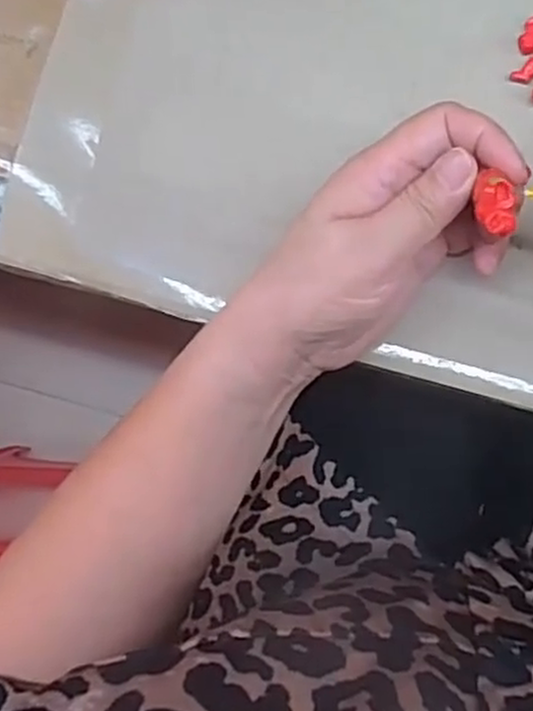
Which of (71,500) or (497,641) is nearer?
(497,641)

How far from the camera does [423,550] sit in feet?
1.330

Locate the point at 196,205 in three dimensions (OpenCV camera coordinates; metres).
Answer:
(-0.031, -0.069, 0.338)

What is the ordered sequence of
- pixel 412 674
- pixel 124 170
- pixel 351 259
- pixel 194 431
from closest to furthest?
pixel 412 674, pixel 351 259, pixel 194 431, pixel 124 170

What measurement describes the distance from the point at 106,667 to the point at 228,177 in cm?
20.2

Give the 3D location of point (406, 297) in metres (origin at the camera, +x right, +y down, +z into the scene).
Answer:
(0.060, -0.025, 0.309)

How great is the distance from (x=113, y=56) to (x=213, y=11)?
5.2 cm

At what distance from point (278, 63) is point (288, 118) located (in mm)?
27

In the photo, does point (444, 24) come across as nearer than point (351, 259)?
No

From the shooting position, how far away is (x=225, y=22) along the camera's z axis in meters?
0.341

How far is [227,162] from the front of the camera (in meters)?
0.337

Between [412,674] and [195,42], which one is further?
[195,42]

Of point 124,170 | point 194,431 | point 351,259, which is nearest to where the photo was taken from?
point 351,259

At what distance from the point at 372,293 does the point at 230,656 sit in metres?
0.127

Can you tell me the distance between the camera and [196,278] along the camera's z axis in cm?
34.1

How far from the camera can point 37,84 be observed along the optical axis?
35.2 cm

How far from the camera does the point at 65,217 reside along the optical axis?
0.349 metres

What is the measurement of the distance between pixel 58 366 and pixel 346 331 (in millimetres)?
1063

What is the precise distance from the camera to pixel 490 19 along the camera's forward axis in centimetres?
31.8

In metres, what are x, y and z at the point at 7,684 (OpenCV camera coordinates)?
(-0.092, 0.118, 0.291)

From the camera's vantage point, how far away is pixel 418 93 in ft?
1.061

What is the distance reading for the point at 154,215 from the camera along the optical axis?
1.113 feet

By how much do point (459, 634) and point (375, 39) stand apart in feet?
0.826
